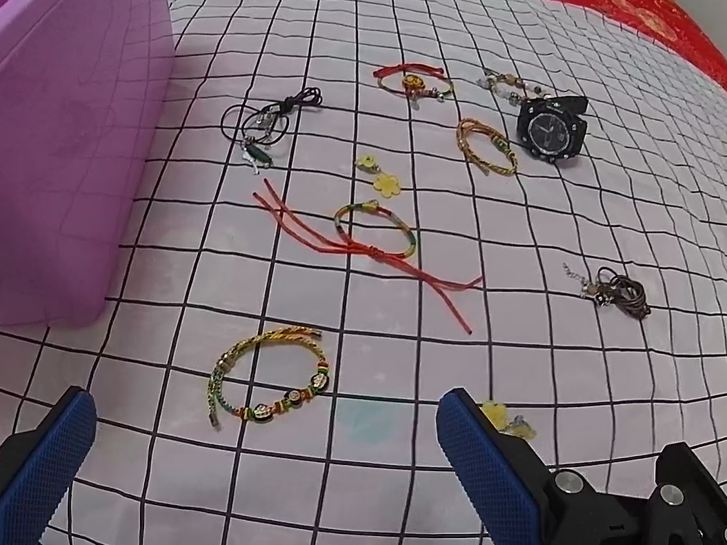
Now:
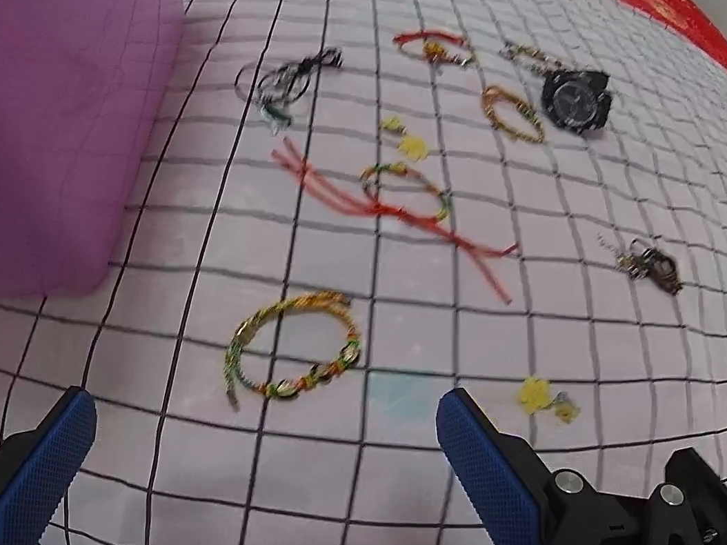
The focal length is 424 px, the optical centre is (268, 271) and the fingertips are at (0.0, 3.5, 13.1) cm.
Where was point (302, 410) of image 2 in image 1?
[276, 431]
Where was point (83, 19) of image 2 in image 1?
[77, 60]
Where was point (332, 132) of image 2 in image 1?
[310, 171]
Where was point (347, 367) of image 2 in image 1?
[317, 393]
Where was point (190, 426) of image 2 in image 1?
[177, 444]
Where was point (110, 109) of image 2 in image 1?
[104, 151]
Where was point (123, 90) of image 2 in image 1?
[115, 130]
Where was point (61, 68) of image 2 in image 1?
[56, 110]
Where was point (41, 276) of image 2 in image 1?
[44, 308]
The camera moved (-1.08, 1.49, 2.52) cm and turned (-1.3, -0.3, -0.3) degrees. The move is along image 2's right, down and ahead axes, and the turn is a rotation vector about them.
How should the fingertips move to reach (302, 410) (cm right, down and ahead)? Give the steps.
In image 1: (276, 431)
Lens distortion: small
Without the rotation = (276, 431) rotated by (1.3, 0.3, 0.3) degrees = (277, 420)
Disparity in x = 277 - 302 = -25 px
Pixels from centre = 277 - 268 = 9 px
Depth = (focal length × move right - pixels from centre × move ahead) / disparity = (424 × (-1.08) - 9 × 2.52) / (-25) = (-457.92 - 22.68) / (-25) = -480.6 / (-25) = 19.2 cm
Right of the camera ≈ 1.6 cm
Down from the camera ≈ 6.6 cm
From the fingertips = (right, down, depth) - fingertips = (1.6, 6.6, 19.2) - (0.0, 3.5, 13.1) = (1.6, 3.1, 6.1) cm
If I closed now, would that point be between the fingertips? no
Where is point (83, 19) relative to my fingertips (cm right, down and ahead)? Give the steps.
In image 1: (77, 60)
Lens distortion: too large to triangulate
Depth by eye ≈ 15.0 cm
Right of the camera ≈ -8.2 cm
Down from the camera ≈ -11.1 cm
From the fingertips = (right, down, depth) - fingertips = (-8.2, -11.1, 15.0) - (0.0, 3.5, 13.1) = (-8.2, -14.6, 1.9) cm
If I closed now, would that point be between the fingertips? no
